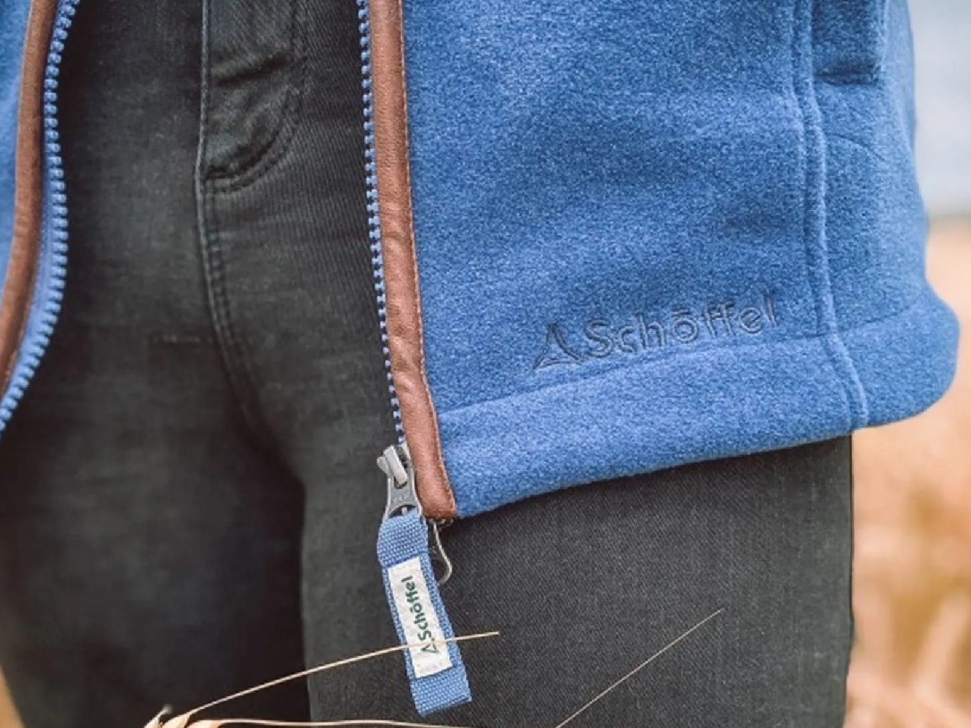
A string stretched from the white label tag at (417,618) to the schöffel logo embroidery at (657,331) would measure 4.9 inches.
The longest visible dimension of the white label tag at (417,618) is 1.5 inches.
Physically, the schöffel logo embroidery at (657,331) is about 3.1 inches in length.
